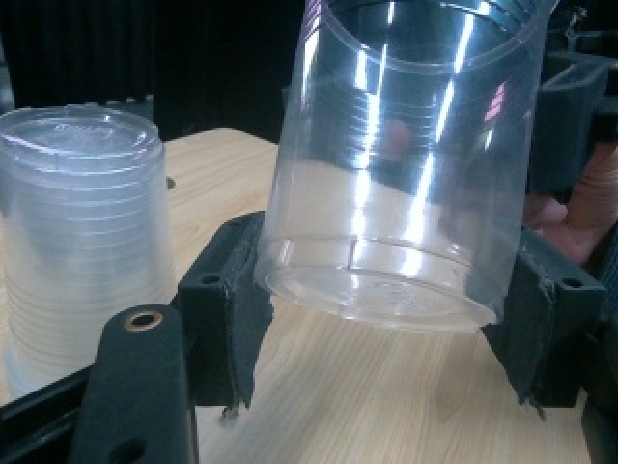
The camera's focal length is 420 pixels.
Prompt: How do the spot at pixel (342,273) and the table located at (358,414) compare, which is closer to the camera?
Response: spot at pixel (342,273)

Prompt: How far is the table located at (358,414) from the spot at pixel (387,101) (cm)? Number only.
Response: 25.5

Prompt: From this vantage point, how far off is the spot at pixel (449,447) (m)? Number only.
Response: 0.270

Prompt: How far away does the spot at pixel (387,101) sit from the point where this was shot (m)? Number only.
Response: 0.072

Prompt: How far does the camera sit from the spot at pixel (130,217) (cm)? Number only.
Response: 14.3

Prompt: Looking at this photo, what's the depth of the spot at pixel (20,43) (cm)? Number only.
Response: 191.9

